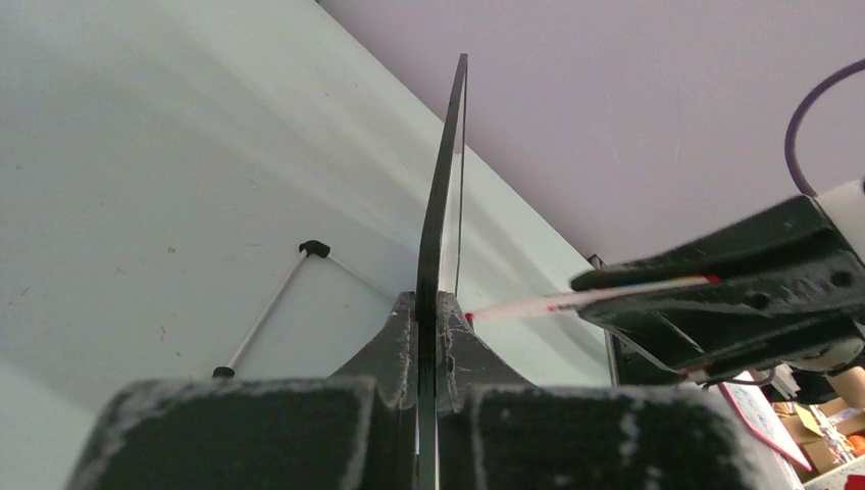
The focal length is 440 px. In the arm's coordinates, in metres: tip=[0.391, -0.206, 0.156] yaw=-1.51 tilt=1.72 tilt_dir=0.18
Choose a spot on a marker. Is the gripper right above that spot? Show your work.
Marker: pixel (568, 301)
Where the gripper would land: (248, 467)
Offset right in the image ≈ 0.083 m
Offset up in the image ≈ 0.048 m
Image right, in the arm's axes = (cos(yaw), sin(yaw)) = (cos(-1.51), sin(-1.51)) = (0.061, -0.998)
Image up, in the arm's axes = (-sin(yaw), cos(yaw)) = (0.998, 0.061)
Move = offset right * image right + offset up * image up = 0.083 * (0.061, -0.998) + 0.048 * (0.998, 0.061) = (0.053, -0.080) m
Goal = tip + move = (0.391, -0.206) + (0.053, -0.080) = (0.444, -0.286) m
Length of the move = sqrt(0.053^2 + (-0.080)^2) = 0.096 m
Lined up (within 0.02 m)? 0.096 >= 0.02, so no
